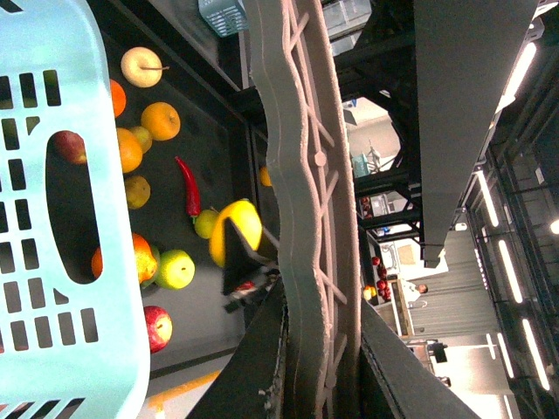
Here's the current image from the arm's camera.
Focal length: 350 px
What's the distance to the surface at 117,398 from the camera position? Maybe 22.4 centimetres.
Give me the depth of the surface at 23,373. Approximately 24.8 centimetres.
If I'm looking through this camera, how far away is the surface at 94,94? 23.7 centimetres from the camera.
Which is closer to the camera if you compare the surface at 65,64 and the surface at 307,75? The surface at 307,75 is nearer.
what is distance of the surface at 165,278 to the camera That's 65.4 centimetres.
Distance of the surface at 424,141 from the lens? It's 55.3 centimetres away.
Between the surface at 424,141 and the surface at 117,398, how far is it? Approximately 52.5 centimetres.
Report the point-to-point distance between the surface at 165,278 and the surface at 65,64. About 48.2 centimetres.
